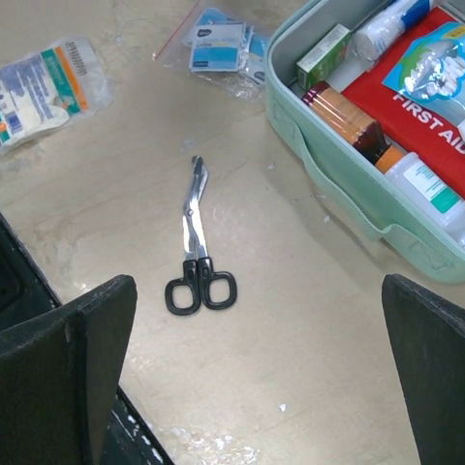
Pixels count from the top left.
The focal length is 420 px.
How far apart sideways are the gripper tips and the white bottle at (404, 170), and in what direction? Roughly is fine. Say it as you would aloud.
Answer:
Right: eleven centimetres
Please say whether the small packet at (47, 89) lies to the right of the robot's hand. (Y/N)
Answer:
N
Which way is the brown bottle at (344, 116) from the fingertips, left or right, and how far? Roughly is fine. Say it as you would aloud.
Answer:
Right: seven centimetres
How much more forward travel do the fingers need to be level with the white bottle at (404, 170)? Roughly is fine. Say it as you would aloud.
Answer:
Seventeen centimetres
With respect to the gripper, is the red pouch at (427, 136) located on the left or on the right?
Answer:
Right
Estimate depth: the black-handled metal scissors at (201, 275). Roughly is fine. Say it as you would aloud.
Answer:
Thirty-seven centimetres
How far does the hand need to go straight ahead to be even with the small packet at (47, 89)? Roughly is fine. Say it as you would aloud.
Answer:
Thirty centimetres
